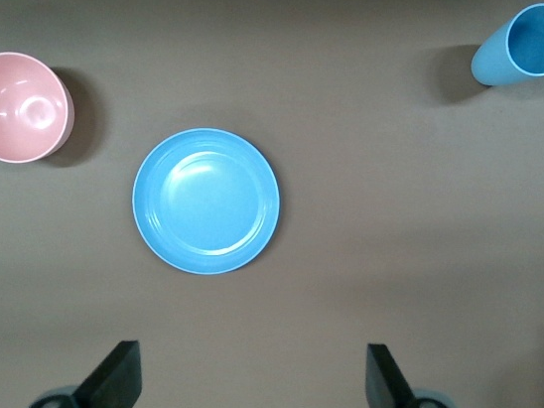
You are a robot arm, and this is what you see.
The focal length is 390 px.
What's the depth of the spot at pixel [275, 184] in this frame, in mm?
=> The distance between the lens and the spot at pixel [275, 184] is 524 mm.
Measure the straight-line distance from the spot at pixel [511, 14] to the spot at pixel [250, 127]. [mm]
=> A straight line from the spot at pixel [511, 14] to the spot at pixel [250, 127] would be 391 mm long.
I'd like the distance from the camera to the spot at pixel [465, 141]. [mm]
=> As far as I can tell, the spot at pixel [465, 141] is 536 mm from the camera.
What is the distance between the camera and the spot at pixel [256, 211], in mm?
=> The camera sees the spot at pixel [256, 211] at a depth of 542 mm.
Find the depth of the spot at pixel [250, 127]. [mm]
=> The distance between the lens and the spot at pixel [250, 127] is 540 mm.
